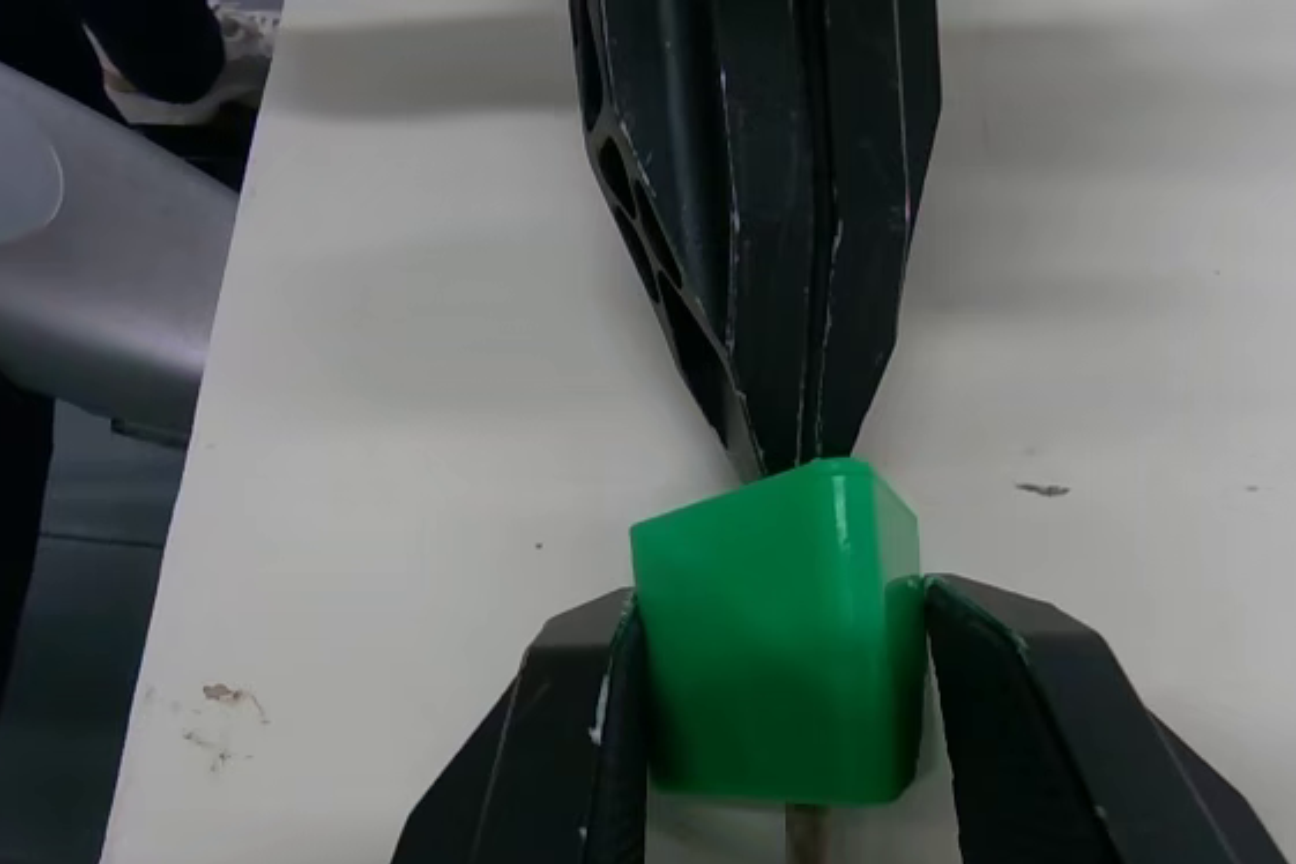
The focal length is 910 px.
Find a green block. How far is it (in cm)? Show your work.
Location: (777, 587)
Opposite edges: (769, 479), (795, 803)
Span in pixels = sqrt((795 - 769)^2 + (803 - 479)^2) = 325 px
Physical span ≈ 2.9 cm
Distance = focal length * physical span / span in pixels = 910 * 2.9 / 325 = 8.1 cm
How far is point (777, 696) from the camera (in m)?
0.082
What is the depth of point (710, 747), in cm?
8.7
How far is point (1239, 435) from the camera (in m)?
0.114
